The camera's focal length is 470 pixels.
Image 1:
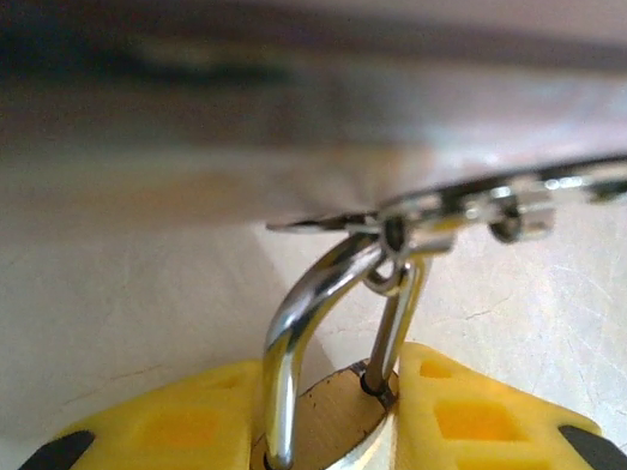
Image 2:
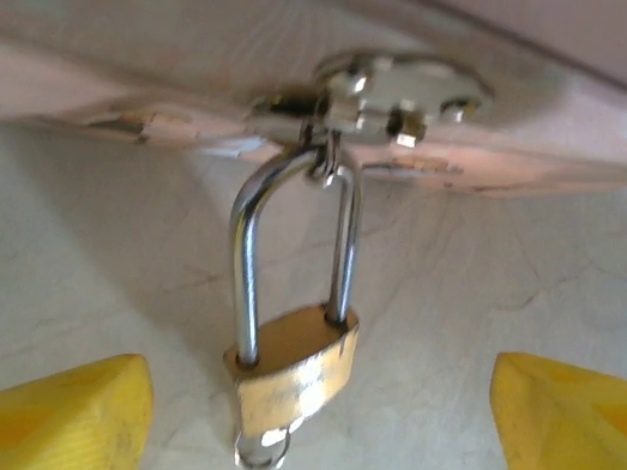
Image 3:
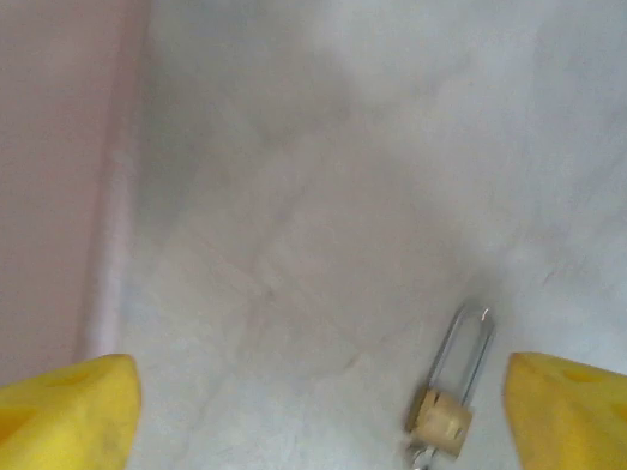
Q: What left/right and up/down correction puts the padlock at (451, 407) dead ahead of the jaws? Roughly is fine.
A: Right: 69 millimeters / down: 129 millimeters.
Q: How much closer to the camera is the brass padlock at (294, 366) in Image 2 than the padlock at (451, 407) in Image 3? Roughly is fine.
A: 148 millimeters.
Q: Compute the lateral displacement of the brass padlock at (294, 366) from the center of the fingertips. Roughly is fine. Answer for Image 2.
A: Left: 5 millimeters.
